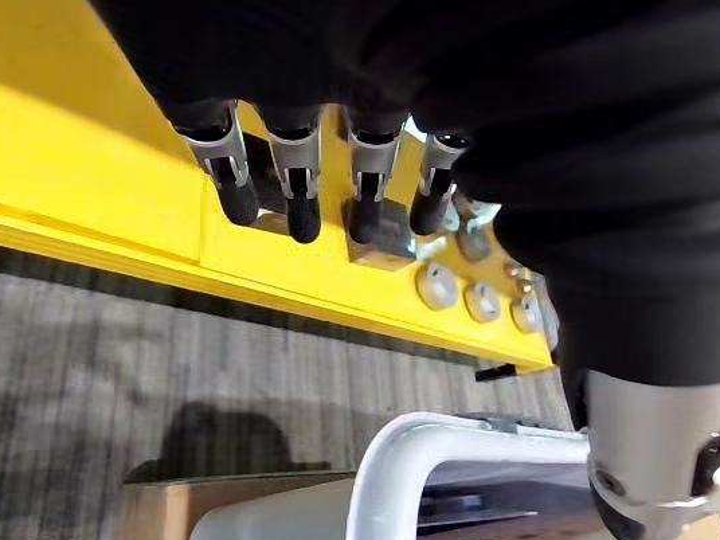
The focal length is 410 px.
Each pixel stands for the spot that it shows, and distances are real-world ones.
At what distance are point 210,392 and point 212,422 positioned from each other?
0.143ft

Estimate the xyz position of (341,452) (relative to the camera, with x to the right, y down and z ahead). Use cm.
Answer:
(-3.3, 33.1, 71.8)

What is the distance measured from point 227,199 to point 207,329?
0.536 meters

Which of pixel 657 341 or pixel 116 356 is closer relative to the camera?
pixel 657 341

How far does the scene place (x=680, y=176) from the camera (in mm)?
45

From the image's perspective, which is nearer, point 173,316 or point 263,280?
point 263,280

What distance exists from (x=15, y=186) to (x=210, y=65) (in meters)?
0.381

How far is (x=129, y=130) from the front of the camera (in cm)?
43.6

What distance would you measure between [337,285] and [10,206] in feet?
1.116

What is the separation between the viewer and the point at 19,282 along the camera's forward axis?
1.729 feet

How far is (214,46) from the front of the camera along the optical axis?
0.076 metres

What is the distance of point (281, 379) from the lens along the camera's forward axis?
69.9 centimetres

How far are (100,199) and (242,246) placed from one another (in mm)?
140

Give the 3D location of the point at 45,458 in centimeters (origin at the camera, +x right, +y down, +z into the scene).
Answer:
(-36.4, 21.9, 47.5)

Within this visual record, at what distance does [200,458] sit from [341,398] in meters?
0.268

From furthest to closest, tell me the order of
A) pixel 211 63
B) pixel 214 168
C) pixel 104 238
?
pixel 104 238, pixel 214 168, pixel 211 63

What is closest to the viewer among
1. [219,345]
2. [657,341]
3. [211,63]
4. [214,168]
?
[657,341]

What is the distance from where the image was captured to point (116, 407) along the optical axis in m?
0.540

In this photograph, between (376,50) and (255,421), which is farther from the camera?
(255,421)

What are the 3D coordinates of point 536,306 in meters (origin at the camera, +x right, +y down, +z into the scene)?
(0.389, 0.082, 0.866)

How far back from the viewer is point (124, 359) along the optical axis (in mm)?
568

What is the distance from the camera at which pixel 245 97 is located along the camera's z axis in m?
0.091

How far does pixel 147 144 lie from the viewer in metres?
0.443
